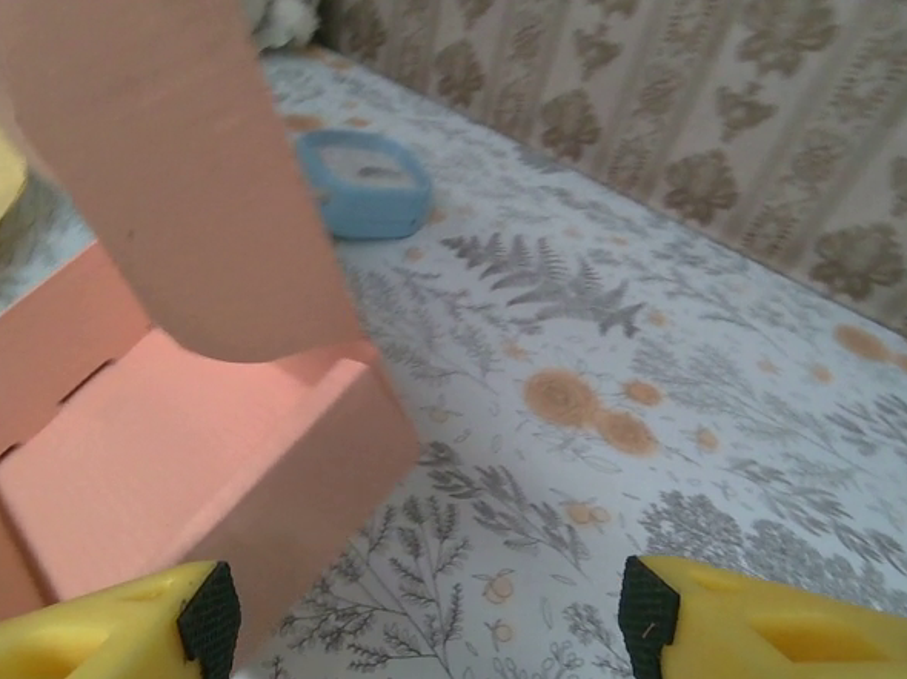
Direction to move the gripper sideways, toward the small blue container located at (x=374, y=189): left.
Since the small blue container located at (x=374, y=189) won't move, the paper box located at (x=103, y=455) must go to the right in the image to meet it.
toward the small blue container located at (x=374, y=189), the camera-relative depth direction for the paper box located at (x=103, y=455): farther
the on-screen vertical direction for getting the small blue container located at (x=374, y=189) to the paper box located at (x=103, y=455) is down
